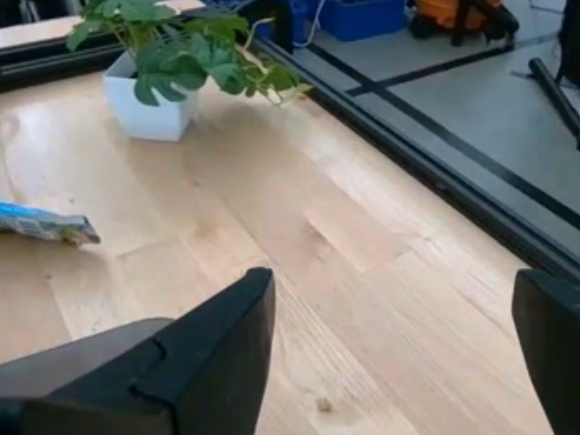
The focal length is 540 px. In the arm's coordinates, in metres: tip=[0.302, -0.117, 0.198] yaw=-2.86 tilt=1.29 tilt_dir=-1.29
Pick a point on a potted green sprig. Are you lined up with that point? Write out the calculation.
Potted green sprig: at (184, 52)
Spot straight below the gripper: below the image
Offset right in the image: about -0.136 m
Offset up in the image: about 0.333 m
Image right, in the arm's axes = (cos(yaw), sin(yaw)) = (cos(-2.86), sin(-2.86)) = (-0.961, -0.278)
Image up, in the arm's axes = (-sin(yaw), cos(yaw)) = (0.278, -0.961)
Move = offset right * image right + offset up * image up = -0.136 * (-0.961, -0.278) + 0.333 * (0.278, -0.961) = (0.223, -0.282) m
New position = tip + move = (0.302, -0.117) + (0.223, -0.282) = (0.525, -0.399) m
Length of the move = sqrt(0.223^2 + (-0.282)^2) = 0.360 m
Lined up (within 0.02 m)? 0.360 >= 0.02, so no
